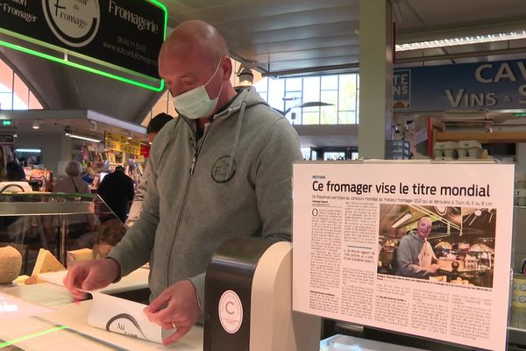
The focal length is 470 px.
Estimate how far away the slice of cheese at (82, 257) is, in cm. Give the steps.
Edge pixels: (66, 261), (93, 251)
Physical size: about 11.6 cm
Size in the image = sqrt((93 - 66)^2 + (261 - 251)^2) = 29 px
Depth = focal length * physical size / size in the image = 470 * 11.6 / 29 = 188.0 cm
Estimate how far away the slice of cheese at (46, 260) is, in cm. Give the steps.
Edge pixels: (33, 268), (65, 268)
Physical size: about 12.6 cm
Size in the image = 65 - 33 = 32 px
Depth = focal length * physical size / size in the image = 470 * 12.6 / 32 = 185.1 cm
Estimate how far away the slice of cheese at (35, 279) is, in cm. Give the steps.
Edge pixels: (24, 283), (44, 280)
Physical size: about 7.4 cm
Size in the image = sqrt((44 - 24)^2 + (283 - 280)^2) = 20 px
Depth = focal length * physical size / size in the image = 470 * 7.4 / 20 = 173.9 cm
